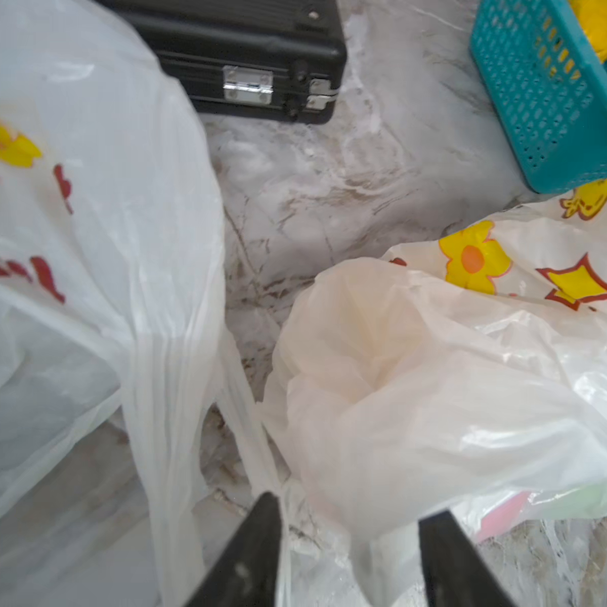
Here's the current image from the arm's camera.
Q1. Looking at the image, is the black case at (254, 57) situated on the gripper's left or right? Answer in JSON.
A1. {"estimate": "left"}

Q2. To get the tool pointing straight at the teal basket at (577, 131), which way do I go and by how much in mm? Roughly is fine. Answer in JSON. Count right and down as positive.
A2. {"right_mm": 173, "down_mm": -88}

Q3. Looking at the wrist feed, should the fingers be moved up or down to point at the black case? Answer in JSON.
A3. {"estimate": "up"}

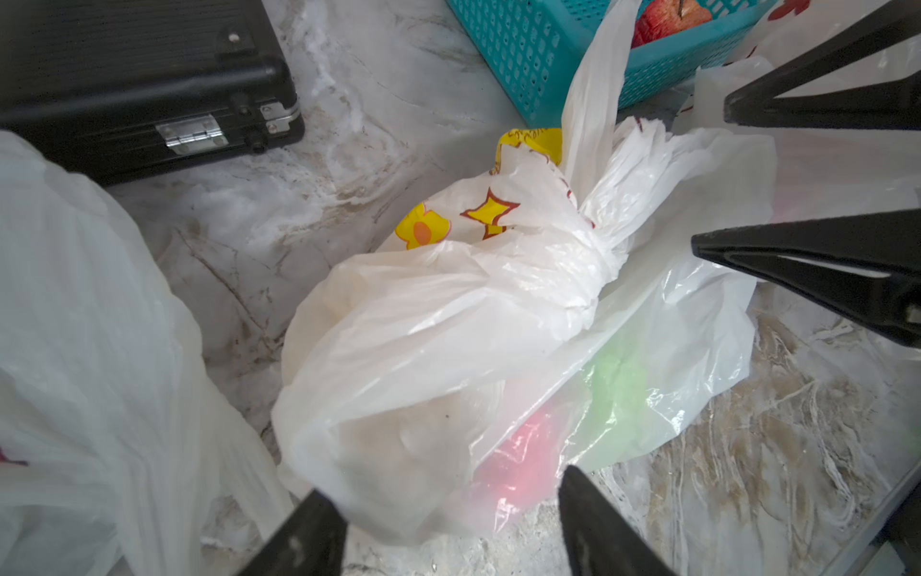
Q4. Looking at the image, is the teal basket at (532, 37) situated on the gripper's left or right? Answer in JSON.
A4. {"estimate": "right"}

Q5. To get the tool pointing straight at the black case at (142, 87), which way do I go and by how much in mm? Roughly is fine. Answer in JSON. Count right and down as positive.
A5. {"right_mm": -172, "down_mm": -106}

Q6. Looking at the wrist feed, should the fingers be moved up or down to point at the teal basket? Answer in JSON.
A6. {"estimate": "up"}

